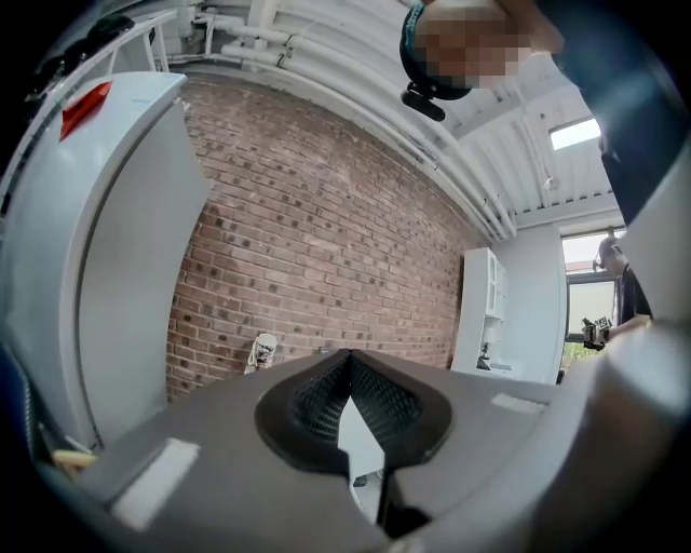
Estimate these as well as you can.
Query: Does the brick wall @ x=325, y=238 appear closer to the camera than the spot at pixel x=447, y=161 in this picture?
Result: Yes
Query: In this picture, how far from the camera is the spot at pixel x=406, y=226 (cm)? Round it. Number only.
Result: 115
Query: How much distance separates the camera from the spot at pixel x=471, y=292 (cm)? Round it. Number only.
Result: 132
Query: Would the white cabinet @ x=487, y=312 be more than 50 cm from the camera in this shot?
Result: Yes
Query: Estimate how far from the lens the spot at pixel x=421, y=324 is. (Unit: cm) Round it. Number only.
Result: 117
